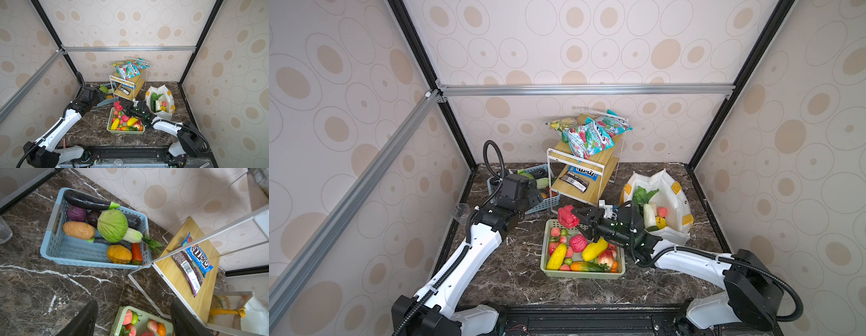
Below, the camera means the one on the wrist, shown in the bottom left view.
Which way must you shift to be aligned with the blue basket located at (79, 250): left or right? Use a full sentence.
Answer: Aligning the TCP with the blue basket located at (79, 250) requires a shift to the left.
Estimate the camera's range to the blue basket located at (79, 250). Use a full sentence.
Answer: The blue basket located at (79, 250) appears at a camera distance of 31.3 cm.
